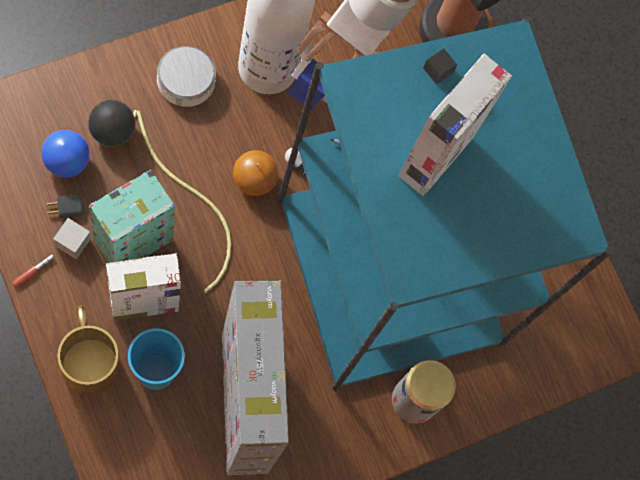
Q1. From this vantage point, how far off is the ball at pixel 65,153?
A1. roughly 1.89 m

Q2. What's the camera's distance to the mug at pixel 88,358?
A2. roughly 1.87 m

Q3. Which is nearest the camera out of pixel 342,309 and the box at pixel 254,378?
A3. the box at pixel 254,378

Q4. When you look at this picture and think about how far things are from the camera, which would you say is nearer, pixel 208,1 or pixel 118,294?
A4. pixel 118,294

